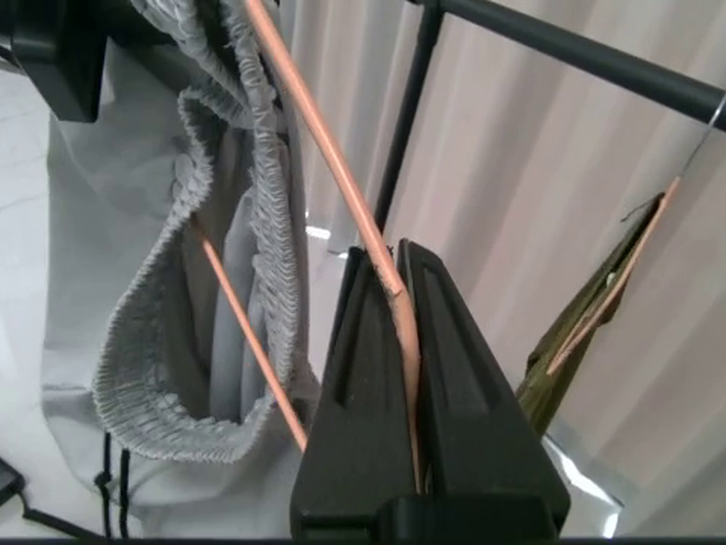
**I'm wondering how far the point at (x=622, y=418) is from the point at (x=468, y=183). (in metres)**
They're about 0.741 m apart.

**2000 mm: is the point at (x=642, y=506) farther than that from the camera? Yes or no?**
no

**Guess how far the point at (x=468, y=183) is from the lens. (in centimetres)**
About 141.7 cm.

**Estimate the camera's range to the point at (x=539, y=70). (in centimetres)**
Roughly 117.0 cm.

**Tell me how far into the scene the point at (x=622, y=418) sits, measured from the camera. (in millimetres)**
Maybe 1244 mm.

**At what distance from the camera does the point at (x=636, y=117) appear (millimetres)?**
Estimated at 1029 mm.

